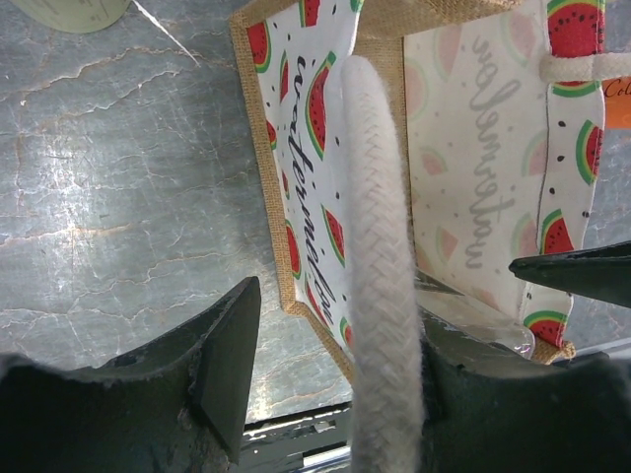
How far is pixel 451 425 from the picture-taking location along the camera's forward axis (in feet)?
0.215

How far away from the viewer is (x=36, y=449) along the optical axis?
3.6 centimetres

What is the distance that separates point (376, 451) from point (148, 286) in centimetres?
24.1

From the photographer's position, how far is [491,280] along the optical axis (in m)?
0.264

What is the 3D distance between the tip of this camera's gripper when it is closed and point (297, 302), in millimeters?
164

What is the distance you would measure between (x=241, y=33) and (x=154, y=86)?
0.064 metres

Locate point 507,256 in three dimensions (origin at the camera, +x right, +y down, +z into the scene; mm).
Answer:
(122, 14, 252)

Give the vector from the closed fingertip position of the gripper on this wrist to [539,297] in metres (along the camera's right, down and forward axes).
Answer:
(0.135, 0.018, 0.084)

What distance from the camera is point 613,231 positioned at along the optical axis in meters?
0.475

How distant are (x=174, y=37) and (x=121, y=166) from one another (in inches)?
3.43

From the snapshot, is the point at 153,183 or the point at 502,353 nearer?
the point at 502,353

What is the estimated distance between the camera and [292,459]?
14.43 inches

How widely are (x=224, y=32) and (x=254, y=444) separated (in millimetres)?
336

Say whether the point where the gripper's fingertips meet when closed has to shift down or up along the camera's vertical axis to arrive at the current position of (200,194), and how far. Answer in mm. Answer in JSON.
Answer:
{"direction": "up", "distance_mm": 48}

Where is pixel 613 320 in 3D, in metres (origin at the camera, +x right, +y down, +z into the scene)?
(0.410, 0.119, 0.533)

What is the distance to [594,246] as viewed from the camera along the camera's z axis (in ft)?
1.537

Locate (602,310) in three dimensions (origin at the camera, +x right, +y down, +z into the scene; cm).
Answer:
(38.2, 10.2, 51.6)

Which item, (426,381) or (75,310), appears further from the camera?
(75,310)

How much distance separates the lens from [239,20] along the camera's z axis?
0.232 m

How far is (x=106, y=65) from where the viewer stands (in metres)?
0.229

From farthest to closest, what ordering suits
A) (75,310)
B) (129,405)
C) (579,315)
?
(579,315) > (75,310) > (129,405)

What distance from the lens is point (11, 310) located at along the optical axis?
0.799 feet

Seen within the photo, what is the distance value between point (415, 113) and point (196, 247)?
195 mm

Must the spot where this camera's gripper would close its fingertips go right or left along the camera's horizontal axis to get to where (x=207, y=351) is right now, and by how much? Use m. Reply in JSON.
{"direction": "left", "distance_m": 0.022}

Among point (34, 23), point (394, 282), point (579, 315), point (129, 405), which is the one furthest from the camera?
point (579, 315)

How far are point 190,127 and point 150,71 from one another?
40 millimetres
